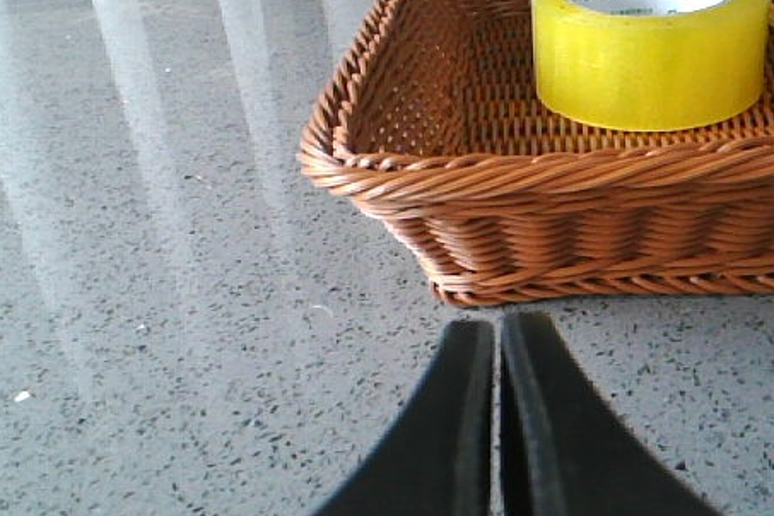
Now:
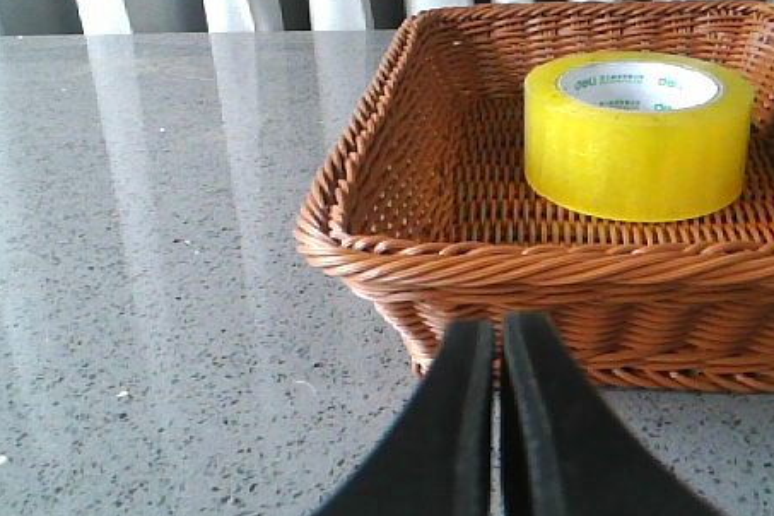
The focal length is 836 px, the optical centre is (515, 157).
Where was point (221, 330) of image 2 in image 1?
[236, 261]
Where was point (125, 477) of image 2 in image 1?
[147, 406]
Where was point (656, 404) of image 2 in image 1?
[677, 309]
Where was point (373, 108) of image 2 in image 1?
[375, 29]
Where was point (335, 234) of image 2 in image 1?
[339, 154]
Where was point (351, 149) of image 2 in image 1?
[353, 71]
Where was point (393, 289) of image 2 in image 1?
[401, 206]
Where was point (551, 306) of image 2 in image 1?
[563, 215]
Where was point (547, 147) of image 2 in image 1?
[557, 60]
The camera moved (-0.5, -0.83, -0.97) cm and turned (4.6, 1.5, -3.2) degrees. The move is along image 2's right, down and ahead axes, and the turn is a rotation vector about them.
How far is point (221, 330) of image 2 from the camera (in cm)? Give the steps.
Same point in image 1: (236, 261)
Lens distortion: small
Without the rotation = (236, 261) rotated by (-4.6, -1.5, 3.2) degrees = (200, 314)
Shift in x = 200 - 221 = -21 px
Pixels from centre = 200 - 515 = -315 px
Depth = (focal length * move right - pixels from centre * move ahead) / shift = (836 * (-0.5) - (-315) * (-0.97)) / (-21) = (-418 - 305.55) / (-21) = -723.55 / (-21) = 34.5 cm
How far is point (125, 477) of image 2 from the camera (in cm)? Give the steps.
Same point in image 1: (147, 406)
Lens distortion: small
Without the rotation = (147, 406) rotated by (-4.6, -1.5, 3.2) degrees = (94, 462)
Shift in x = 94 - 125 = -31 px
Pixels from centre = 94 - 515 = -421 px
Depth = (focal length * move right - pixels from centre * move ahead) / shift = (836 * (-0.5) - (-421) * (-0.97)) / (-31) = (-418 - 408.37) / (-31) = -826.37 / (-31) = 26.7 cm
